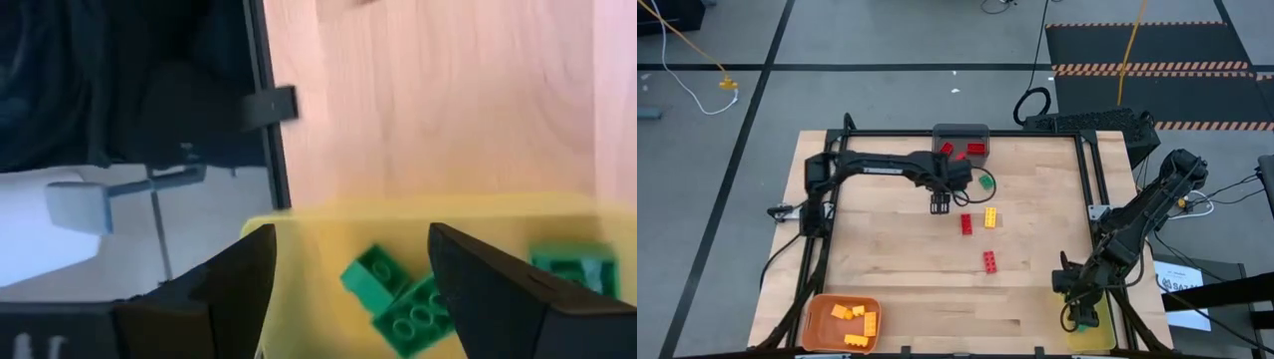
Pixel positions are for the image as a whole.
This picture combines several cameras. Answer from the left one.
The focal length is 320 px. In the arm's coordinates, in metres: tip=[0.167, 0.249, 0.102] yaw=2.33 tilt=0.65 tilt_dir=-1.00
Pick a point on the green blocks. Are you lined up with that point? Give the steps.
Green blocks: at (373, 274)
Where the gripper would land, going straight down: (443, 178)
Error right in the image ≈ -0.031 m
Error up in the image ≈ -0.062 m
Image right, in the arm's axes = (cos(yaw), sin(yaw)) = (cos(2.33), sin(2.33)) = (-0.688, 0.725)
Image up, in the arm's axes = (-sin(yaw), cos(yaw)) = (-0.725, -0.688)
Move = error right · image right + error up · image up = -0.031 · (-0.688, 0.725) + (-0.062) · (-0.725, -0.688) = (0.066, 0.020) m
Goal = tip + move = (0.167, 0.249) + (0.066, 0.020) = (0.233, 0.269) m
Length of the move = √(0.066² + 0.020²) = 0.069 m
Lined up (within 0.02 m)? 0.069 ≥ 0.02, so no
